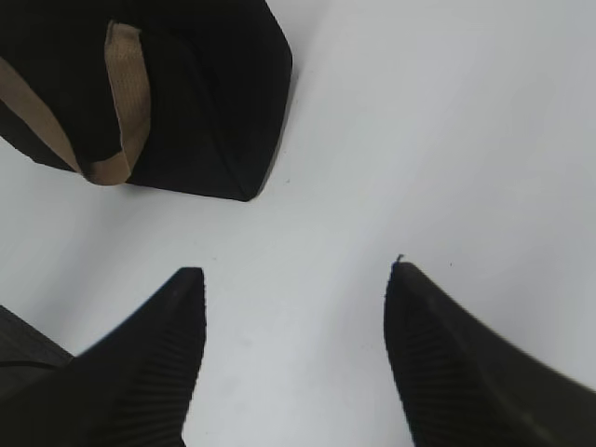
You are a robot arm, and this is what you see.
Question: What is the distance between the camera and pixel (320,250)? Measure in inches. Tell me briefly.
Answer: Somewhere near 16.5 inches.

Question: Estimate how far pixel (57,141) lies from pixel (380,219) in the physical scene. Measure in inches. Tell me briefly.
Answer: Looks like 11.3 inches.

Question: Could you estimate how far pixel (466,100) is from the camera? Measure in inches. Answer in a sentence.
Answer: It's 17.2 inches away.

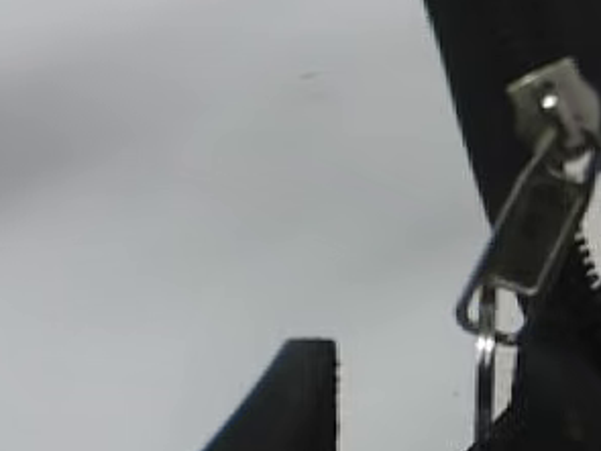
Question: What is the distance between the camera and pixel (394,435)? Measure in inches. Tell me briefly.
Answer: Somewhere near 12.6 inches.

Question: Estimate how far pixel (394,435) lies from pixel (174,98) in the physical scene. Measure in inches. Tell me briefly.
Answer: Looks like 6.1 inches.

Question: Could you estimate how far pixel (214,319) is from the camera? Measure in inches. Answer in a sentence.
Answer: It's 13.7 inches away.

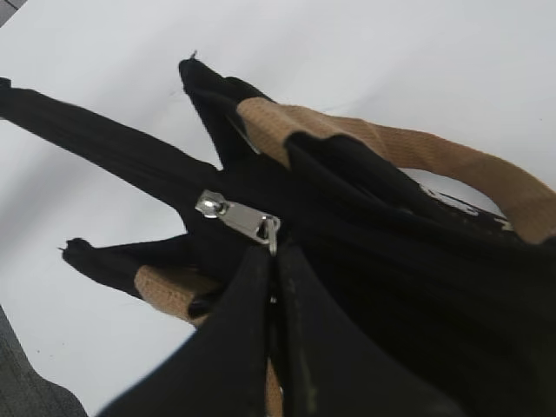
Question: What is the distance between the camera and pixel (82,352)? Measure in inches. Tell me briefly.
Answer: Somewhere near 14.4 inches.

Question: Estimate how far pixel (183,36) lies from pixel (129,118) in the physical scene. Measure in inches. Tell me briefly.
Answer: Looks like 3.8 inches.

Question: Could you estimate how far pixel (12,270) is from the camera? Measure in inches. Answer in a sentence.
Answer: It's 16.2 inches away.

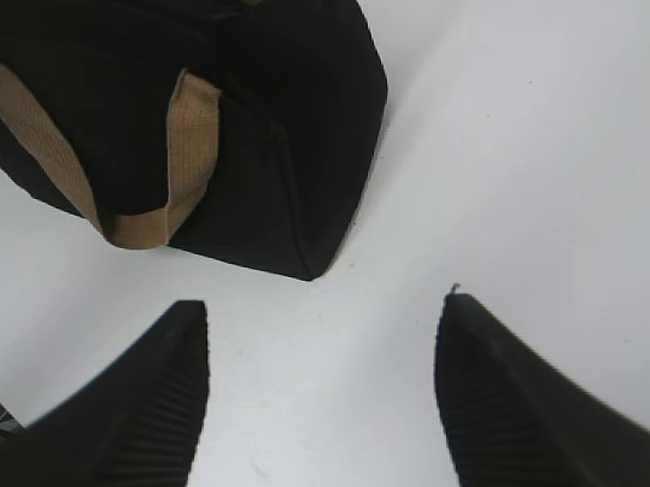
Question: What is the distance between the camera and pixel (112,475)? Measure in inches. Tell me briefly.
Answer: Somewhere near 2.8 inches.

Question: Estimate how far pixel (78,139) lies from pixel (414,109) in the physical scene. Measure in inches. Tell me briefly.
Answer: Looks like 9.3 inches.

Question: Could you estimate how far pixel (466,453) is from the camera? Measure in inches. Answer in a sentence.
Answer: It's 4.1 inches away.

